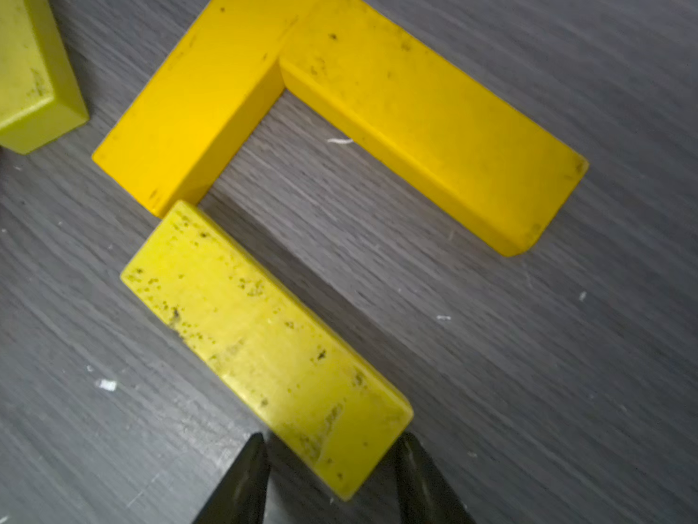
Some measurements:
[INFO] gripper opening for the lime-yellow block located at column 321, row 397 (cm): 3.0
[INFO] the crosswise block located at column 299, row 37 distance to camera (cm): 9.6
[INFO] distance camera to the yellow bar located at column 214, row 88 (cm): 9.7
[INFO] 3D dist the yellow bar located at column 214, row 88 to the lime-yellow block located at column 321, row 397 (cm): 9.2
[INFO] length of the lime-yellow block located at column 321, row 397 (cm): 8.7
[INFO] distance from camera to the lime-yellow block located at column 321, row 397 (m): 0.085
